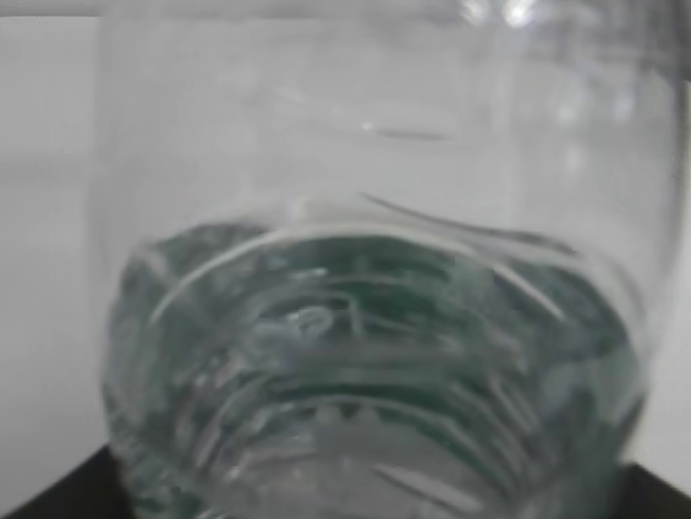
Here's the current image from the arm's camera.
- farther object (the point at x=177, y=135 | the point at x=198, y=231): the point at x=177, y=135
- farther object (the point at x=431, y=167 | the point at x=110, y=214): the point at x=431, y=167
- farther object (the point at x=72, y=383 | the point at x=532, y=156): the point at x=532, y=156
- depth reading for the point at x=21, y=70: 17 in
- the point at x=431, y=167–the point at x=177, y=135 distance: 6 in
